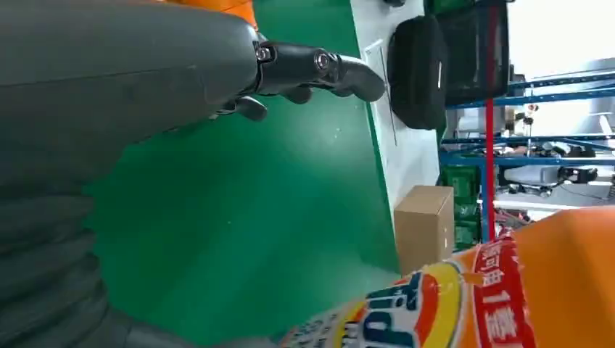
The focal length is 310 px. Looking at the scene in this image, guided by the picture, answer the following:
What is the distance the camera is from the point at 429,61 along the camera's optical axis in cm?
73.8

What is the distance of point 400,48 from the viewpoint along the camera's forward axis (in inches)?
29.88

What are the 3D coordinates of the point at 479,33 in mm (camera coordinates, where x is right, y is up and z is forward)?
(707, 604, 1307)

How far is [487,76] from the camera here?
1.363 metres

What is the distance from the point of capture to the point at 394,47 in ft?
2.522

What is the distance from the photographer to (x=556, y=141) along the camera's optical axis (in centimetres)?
232.6

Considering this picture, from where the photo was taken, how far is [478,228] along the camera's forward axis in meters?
2.502

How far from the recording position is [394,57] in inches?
30.08

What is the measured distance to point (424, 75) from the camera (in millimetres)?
736

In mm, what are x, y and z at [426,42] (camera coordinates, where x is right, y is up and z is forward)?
(272, 320, 740)

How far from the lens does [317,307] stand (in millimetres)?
529

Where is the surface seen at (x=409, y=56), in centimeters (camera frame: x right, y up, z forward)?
(23.2, 28.5, 74.3)
